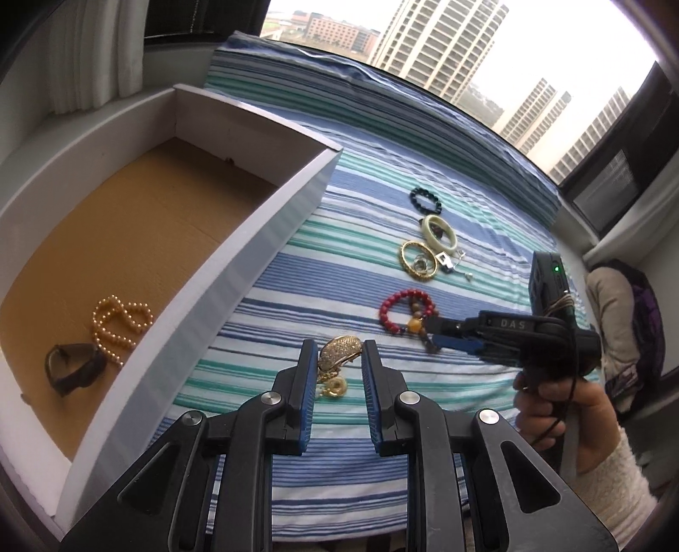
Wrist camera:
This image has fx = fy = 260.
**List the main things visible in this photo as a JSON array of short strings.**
["open box", "bead strand", "wristband", "bracelets", "striped cloth", "gripper jaws", "hand-held gripper", "hand", "window", "tall buildings", "curtains"]

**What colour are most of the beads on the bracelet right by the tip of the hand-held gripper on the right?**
Red

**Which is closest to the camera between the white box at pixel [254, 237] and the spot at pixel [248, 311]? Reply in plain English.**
Between the white box at pixel [254, 237] and the spot at pixel [248, 311], the lens is nearest to the white box at pixel [254, 237].

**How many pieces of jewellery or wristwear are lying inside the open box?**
There are two pieces inside the box.

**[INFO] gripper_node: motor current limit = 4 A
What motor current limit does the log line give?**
4 A

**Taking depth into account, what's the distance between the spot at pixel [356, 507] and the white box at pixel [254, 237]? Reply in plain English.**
distance from the spot at pixel [356, 507] to the white box at pixel [254, 237] is roughly 0.264 meters

